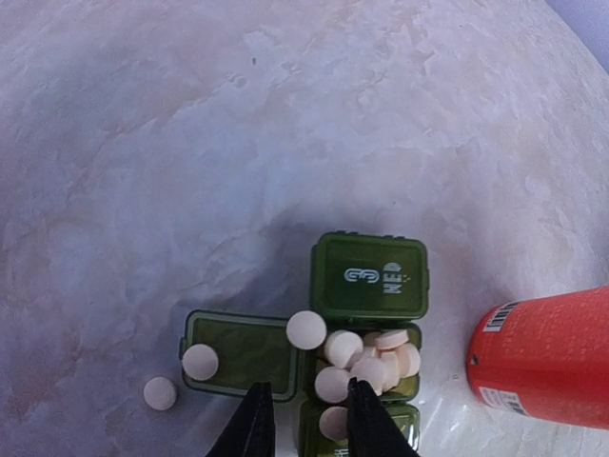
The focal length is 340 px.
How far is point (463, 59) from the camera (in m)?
0.19
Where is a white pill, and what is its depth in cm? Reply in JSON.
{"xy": [305, 328], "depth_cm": 10.1}
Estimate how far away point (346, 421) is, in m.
0.09
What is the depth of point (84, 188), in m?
0.12
